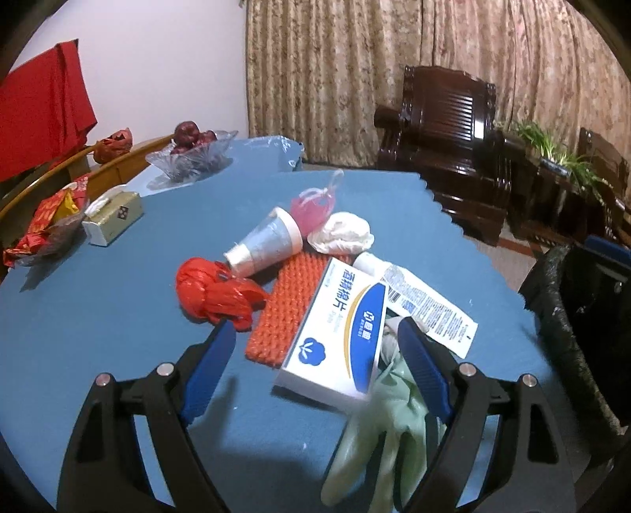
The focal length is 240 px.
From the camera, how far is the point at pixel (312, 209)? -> That's 23 cm.
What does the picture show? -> A two-jawed gripper reaches over a blue-covered table holding a blue and white box, a paper cup, a white tube, a pale green glove and other items, with dark wooden chairs and curtains behind.
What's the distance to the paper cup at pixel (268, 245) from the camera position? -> 21 cm or so.
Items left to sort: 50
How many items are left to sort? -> There are 50 items left to sort.
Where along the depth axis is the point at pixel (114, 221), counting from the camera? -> 33 cm.
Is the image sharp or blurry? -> The image is mostly sharp, with clear indoor lighting.
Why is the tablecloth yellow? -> It isn't yellow; it's blue.
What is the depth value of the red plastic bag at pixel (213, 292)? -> Roughly 19 cm from the viewpoint.
